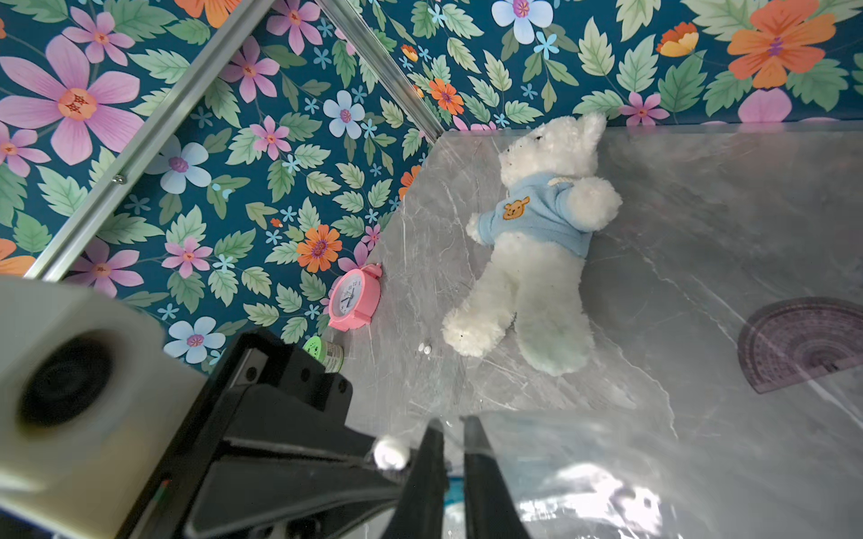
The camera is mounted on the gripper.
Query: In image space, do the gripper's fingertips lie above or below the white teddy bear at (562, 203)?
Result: below
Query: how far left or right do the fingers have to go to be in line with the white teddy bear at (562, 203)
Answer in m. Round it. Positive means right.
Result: 0.12
